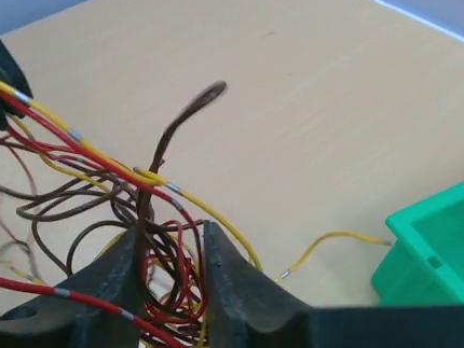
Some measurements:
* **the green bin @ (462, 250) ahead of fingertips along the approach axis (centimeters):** 8.2
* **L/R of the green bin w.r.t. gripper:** right
